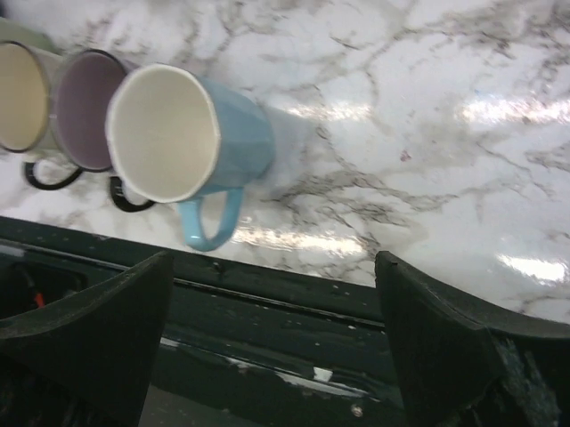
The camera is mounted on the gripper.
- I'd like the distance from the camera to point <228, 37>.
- 30.5 centimeters
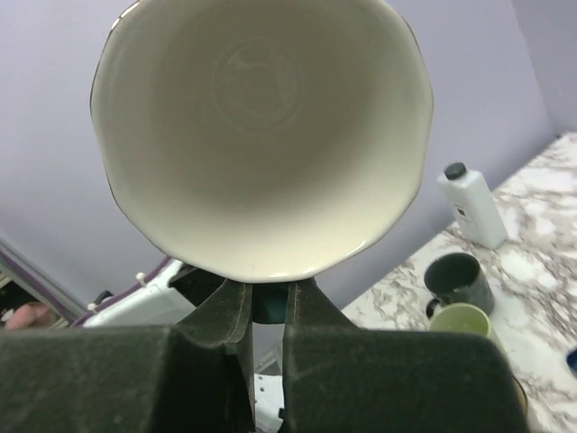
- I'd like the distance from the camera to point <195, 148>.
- 10.9 centimeters
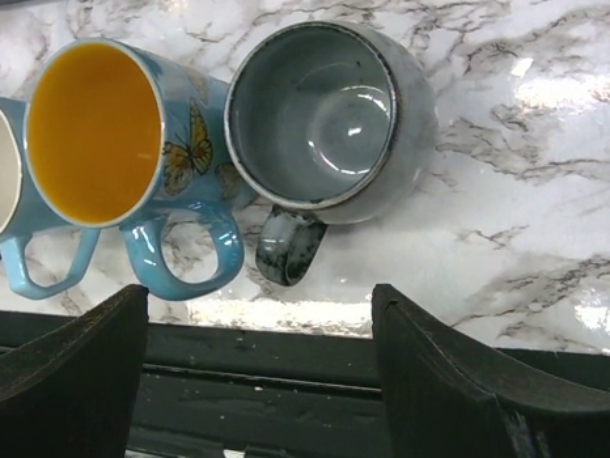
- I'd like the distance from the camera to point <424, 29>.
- 28.4 centimeters
